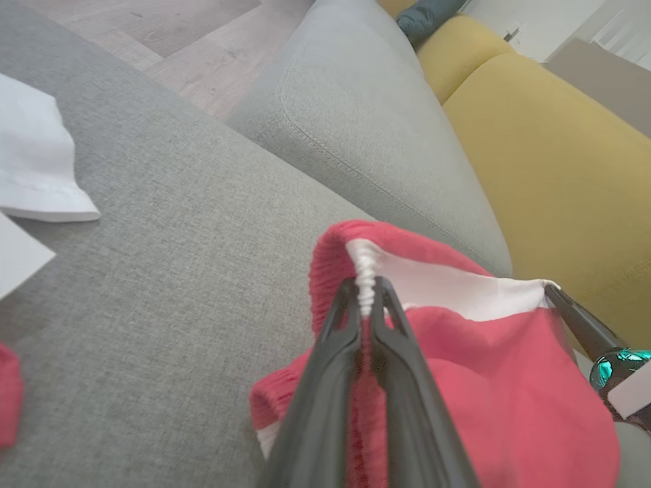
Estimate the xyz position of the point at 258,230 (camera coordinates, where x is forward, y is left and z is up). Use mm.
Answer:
(208, 40, 8)

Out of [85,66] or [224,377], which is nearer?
[224,377]

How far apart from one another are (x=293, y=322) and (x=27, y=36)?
23.1 centimetres

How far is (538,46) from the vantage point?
1545 millimetres

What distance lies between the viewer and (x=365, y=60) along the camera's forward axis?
0.769 m

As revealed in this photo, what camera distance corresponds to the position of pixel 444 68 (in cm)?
155.4

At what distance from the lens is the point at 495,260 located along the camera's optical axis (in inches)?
22.36

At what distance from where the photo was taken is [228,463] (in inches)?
4.71

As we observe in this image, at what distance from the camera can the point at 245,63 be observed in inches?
50.36

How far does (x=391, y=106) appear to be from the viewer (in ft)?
2.099

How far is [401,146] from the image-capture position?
0.542 metres

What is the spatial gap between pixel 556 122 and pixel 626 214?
36.7cm

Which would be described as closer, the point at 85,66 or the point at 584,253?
the point at 85,66

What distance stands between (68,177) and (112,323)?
0.073m

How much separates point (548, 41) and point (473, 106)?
2.644 ft

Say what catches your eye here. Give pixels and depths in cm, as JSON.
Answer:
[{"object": "yellow backrest", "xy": [574, 170], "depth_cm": 65.9}]

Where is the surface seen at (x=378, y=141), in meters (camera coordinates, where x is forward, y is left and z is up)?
(0.506, -0.081, 0.155)
